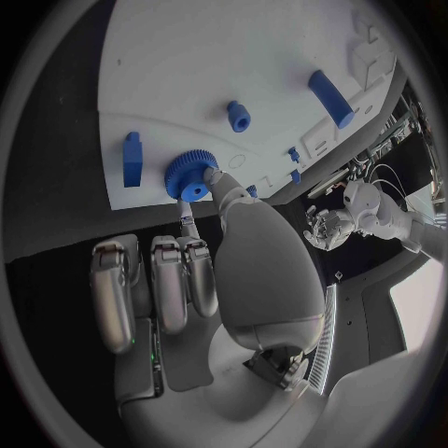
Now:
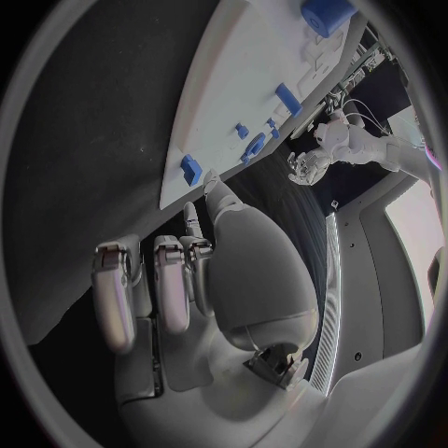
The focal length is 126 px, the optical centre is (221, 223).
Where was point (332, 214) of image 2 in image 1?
[334, 285]
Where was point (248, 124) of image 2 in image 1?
[257, 124]
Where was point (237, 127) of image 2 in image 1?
[229, 106]
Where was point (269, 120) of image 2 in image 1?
[291, 151]
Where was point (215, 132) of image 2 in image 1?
[171, 90]
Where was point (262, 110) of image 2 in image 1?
[285, 111]
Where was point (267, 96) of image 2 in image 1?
[295, 78]
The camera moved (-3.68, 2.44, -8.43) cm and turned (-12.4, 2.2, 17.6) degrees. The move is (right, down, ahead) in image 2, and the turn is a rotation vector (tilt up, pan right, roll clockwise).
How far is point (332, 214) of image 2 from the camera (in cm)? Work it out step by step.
In image 1: (334, 285)
Lens distortion: too large to triangulate
Estimated depth ≈ 245.5 cm
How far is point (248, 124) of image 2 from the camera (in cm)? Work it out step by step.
In image 1: (257, 124)
Lens distortion: too large to triangulate
Estimated depth ≈ 16.0 cm
